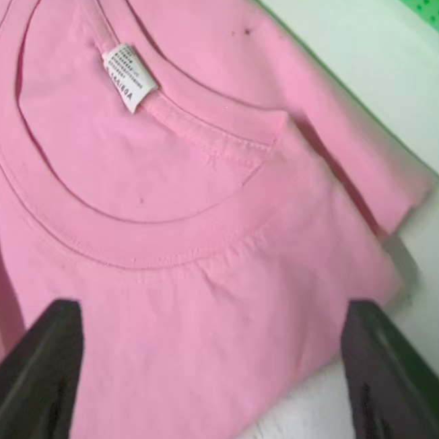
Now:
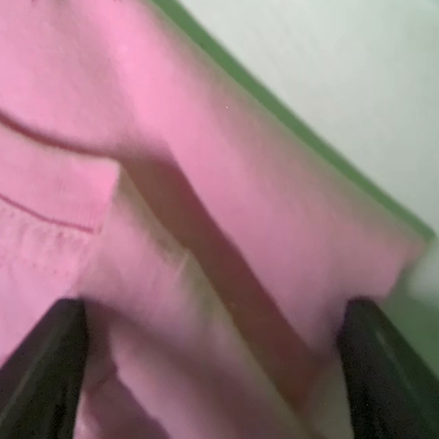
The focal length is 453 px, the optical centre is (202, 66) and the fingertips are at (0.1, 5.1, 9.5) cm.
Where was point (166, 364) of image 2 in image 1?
[305, 213]
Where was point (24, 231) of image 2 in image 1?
[227, 143]
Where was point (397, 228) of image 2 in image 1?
[425, 172]
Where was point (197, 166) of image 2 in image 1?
[320, 124]
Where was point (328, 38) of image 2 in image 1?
[391, 74]
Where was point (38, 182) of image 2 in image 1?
[235, 120]
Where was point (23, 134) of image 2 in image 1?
[225, 97]
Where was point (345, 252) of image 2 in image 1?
[397, 178]
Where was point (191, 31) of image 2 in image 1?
[317, 60]
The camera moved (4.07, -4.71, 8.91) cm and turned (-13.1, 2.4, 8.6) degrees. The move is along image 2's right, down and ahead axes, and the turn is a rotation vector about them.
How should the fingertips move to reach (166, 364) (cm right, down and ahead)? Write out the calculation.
Same point in image 1: (305, 213)
Lens distortion: small
With the camera's turn undone = (305, 213) rotated by (13.1, -2.4, -8.6) degrees = (294, 90)
Disparity in y = 90 - 364 = -274 px
Pixels from centre = 90 - 66 = 24 px
Depth = (focal length * move down - pixels from centre * move ahead) / disparity = (453 * (-4.71) - 24 * 8.91) / (-274) = (-2133.63 - 213.84) / (-274) = -2347.47 / (-274) = 8.6 cm
Right of the camera: about -0.7 cm
Down from the camera: about 5.2 cm
Offset = (right, down, depth) - fingertips = (-0.7, 5.2, 8.6) - (0.1, 5.1, 9.5) = (-0.8, 0.1, -0.9) cm
If I closed now, would that point be between the fingertips? yes
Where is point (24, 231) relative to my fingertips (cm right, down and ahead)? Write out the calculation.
Same point in image 1: (227, 143)
Lens distortion: small
With the camera's turn undone = (227, 143) rotated by (13.1, -2.4, -8.6) degrees = (211, 36)
Disparity in y = 36 - 231 = -195 px
Pixels from centre = 36 - 66 = -30 px
Depth = (focal length * move down - pixels from centre * move ahead) / disparity = (453 * (-4.71) - (-30) * 8.91) / (-195) = (-2133.63 - (-267.3)) / (-195) = -1866.33 / (-195) = 9.6 cm
Right of the camera: about -3.8 cm
Down from the camera: about 3.3 cm
Offset = (right, down, depth) - fingertips = (-3.8, 3.3, 9.6) - (0.1, 5.1, 9.5) = (-3.9, -1.8, 0.1) cm
If I closed now, would that point be between the fingertips? maybe
